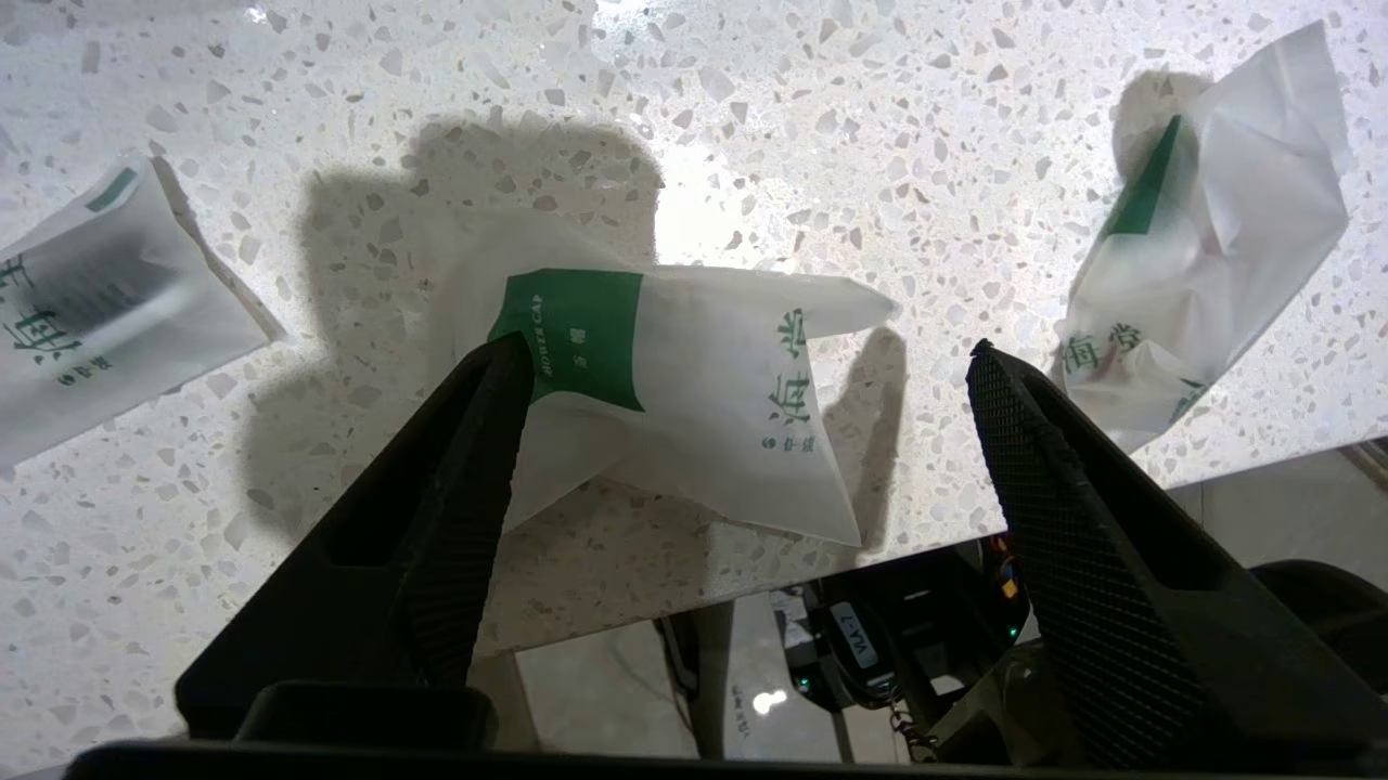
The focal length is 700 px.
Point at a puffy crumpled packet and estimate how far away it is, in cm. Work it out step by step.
Position in the image: (1203, 228)
Endpoints: (1143, 170), (1292, 297)
Apparent span = sqrt((1292 - 1143)^2 + (297 - 170)^2) = 196 px
Actual span ≈ 4.1 cm
Distance = focal length * actual span / apparent span = 700 * 4.1 / 196 = 14.6 cm
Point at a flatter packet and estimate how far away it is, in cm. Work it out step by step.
Position in the image: (98, 303)
Endpoints: (43, 222), (135, 406)
Apparent span = sqrt((135 - 43)^2 + (406 - 222)^2) = 206 px
Actual span ≈ 3.4 cm
Distance = focal length * actual span / apparent span = 700 * 3.4 / 206 = 11.6 cm
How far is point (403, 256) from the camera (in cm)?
14.0
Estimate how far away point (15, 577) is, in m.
0.14
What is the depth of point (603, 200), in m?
0.14
